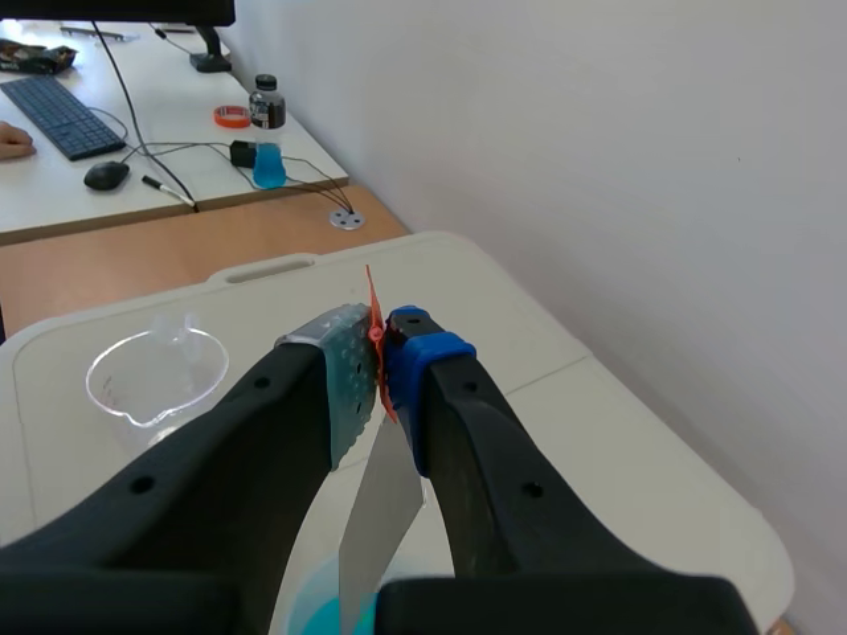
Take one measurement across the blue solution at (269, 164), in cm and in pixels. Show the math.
Physical size ~ 9.2 cm
Edges: (269, 143), (269, 188)
Size in pixels = 188 - 143 = 45 px
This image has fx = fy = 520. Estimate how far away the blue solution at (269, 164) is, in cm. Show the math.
Depth = focal length * physical size / size in pixels = 520 * 9.2 / 45 = 106.3 cm
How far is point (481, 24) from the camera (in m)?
0.755
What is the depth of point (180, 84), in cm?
138.7
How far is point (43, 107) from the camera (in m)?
1.158
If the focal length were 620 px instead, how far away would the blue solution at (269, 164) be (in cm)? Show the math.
Depth = focal length * physical size / size in pixels = 620 * 9.2 / 45 = 126.8 cm
